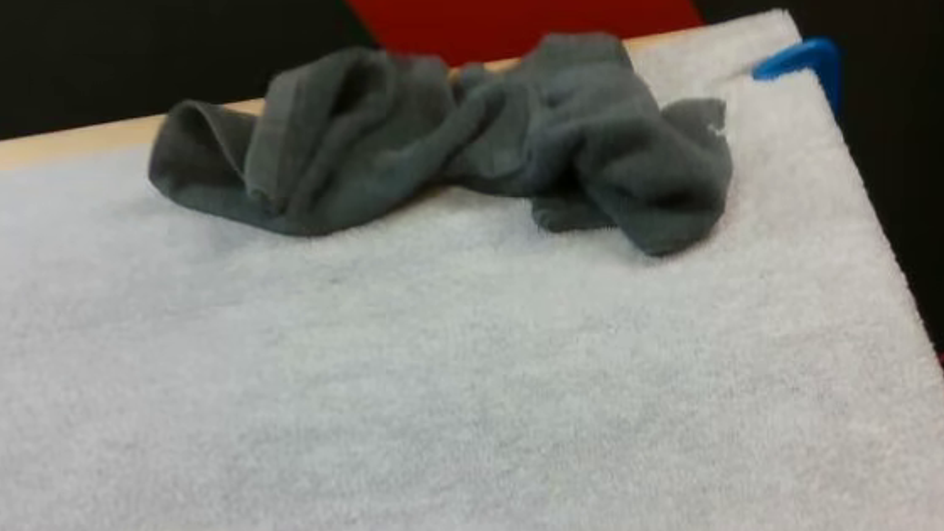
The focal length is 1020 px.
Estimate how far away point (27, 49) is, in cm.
105.1
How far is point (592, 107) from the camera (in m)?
0.581
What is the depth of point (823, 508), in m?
0.424
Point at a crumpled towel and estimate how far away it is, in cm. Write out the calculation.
Location: (466, 130)
Edges: (166, 119), (729, 151)
Apparent size = sqrt((729 - 166)**2 + (151 - 119)**2) = 564 px
Physical size ~ 34.0 cm
Depth = focal length * physical size / apparent size = 1020 * 34.0 / 564 = 61.5 cm
